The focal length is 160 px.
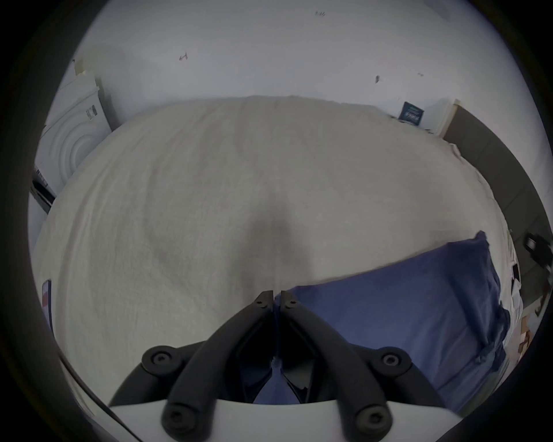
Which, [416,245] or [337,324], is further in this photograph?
[416,245]

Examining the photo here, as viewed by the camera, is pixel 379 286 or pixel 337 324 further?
pixel 379 286

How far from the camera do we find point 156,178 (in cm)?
24.3

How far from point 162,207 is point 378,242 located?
12.47 inches

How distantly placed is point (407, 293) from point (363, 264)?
0.076 meters

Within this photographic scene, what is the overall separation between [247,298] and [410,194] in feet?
1.112

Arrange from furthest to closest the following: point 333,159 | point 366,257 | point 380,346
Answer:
point 333,159 > point 366,257 > point 380,346

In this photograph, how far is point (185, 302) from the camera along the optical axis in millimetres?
145

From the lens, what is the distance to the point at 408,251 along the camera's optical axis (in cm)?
18.7

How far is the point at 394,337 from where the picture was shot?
123 mm

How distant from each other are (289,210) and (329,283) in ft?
0.340

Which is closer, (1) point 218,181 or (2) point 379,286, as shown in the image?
(2) point 379,286

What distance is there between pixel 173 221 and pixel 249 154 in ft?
0.572

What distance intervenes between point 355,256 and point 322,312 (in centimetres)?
8.1

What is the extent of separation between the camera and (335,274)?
0.171 meters

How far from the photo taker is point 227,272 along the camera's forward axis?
16.7 centimetres

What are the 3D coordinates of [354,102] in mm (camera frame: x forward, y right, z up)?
(650, 412, 636)

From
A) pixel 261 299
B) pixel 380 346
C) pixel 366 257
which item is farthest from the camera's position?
pixel 366 257

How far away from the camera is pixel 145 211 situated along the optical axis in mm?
204

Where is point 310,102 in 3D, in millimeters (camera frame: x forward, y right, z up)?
(539, 136, 483)

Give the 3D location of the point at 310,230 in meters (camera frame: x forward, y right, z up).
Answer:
(0.199, 0.041, -0.011)

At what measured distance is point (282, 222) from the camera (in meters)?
0.203

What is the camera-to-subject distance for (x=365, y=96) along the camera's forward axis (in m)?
0.614
